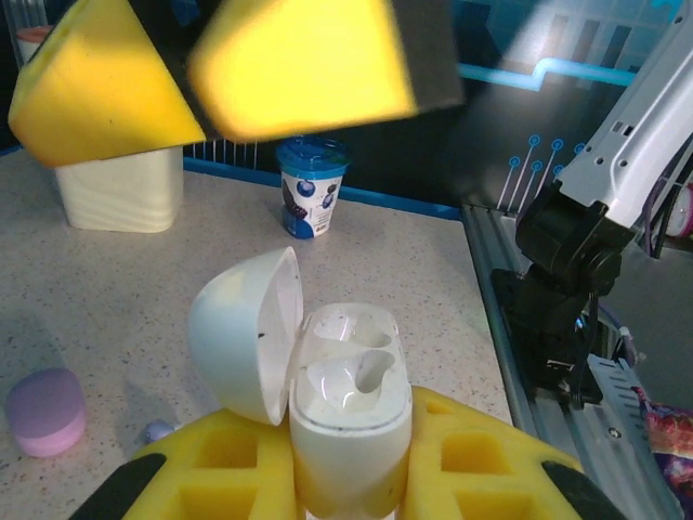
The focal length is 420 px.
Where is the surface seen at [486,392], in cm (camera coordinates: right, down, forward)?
(12.2, 11.6, 36.5)

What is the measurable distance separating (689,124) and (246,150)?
59.8cm

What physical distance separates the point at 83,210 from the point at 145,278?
12.8 cm

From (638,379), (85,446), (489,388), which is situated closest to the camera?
(85,446)

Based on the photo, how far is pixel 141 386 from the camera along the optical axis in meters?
0.321

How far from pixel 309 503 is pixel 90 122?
0.379 ft

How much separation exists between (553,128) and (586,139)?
0.054 metres

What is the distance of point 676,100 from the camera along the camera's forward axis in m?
0.317

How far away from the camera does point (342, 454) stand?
0.198 ft

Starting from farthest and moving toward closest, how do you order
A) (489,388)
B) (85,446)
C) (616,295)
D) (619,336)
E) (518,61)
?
(518,61) → (616,295) → (619,336) → (489,388) → (85,446)

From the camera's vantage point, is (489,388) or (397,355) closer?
(397,355)

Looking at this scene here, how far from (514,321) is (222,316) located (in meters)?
0.427

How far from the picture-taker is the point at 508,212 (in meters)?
0.714

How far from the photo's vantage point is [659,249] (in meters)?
0.648

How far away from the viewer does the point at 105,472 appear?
0.866 feet

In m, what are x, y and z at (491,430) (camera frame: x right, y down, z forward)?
(0.023, 0.028, 0.068)

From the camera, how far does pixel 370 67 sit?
7.7cm

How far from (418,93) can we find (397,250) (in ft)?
1.545

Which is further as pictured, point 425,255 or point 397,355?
point 425,255

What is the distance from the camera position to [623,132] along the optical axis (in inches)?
13.49

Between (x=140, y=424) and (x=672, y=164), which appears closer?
(x=140, y=424)

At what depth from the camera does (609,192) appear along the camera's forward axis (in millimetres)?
342

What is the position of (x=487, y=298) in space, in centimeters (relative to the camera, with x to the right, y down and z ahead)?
(16.4, 4.5, 48.9)
